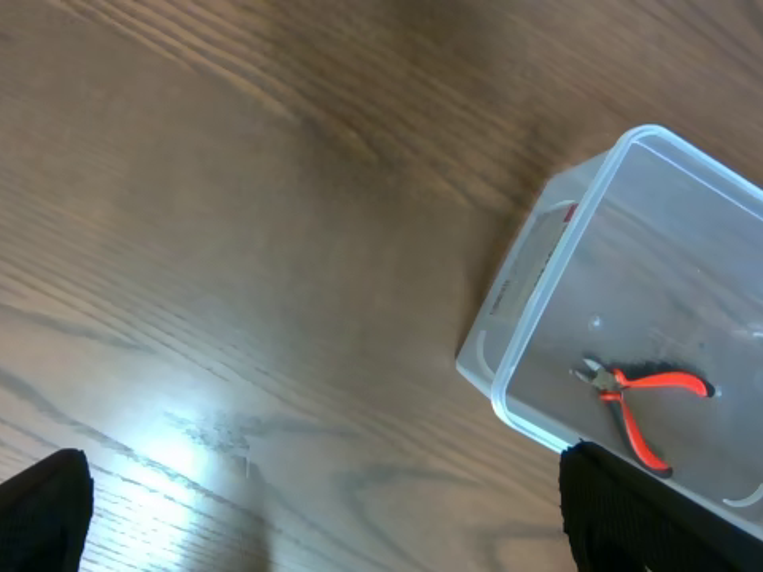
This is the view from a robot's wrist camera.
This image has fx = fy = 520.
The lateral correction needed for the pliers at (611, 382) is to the right.
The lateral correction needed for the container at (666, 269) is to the right.
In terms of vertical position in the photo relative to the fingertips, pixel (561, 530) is further down.
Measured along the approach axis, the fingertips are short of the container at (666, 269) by 28.5 centimeters.
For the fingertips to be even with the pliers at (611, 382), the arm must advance 24.5 centimeters.
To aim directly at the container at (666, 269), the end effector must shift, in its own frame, down.
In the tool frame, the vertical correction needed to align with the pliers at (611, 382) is 16.2 centimeters down.
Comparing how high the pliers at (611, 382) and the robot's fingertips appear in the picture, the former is higher.
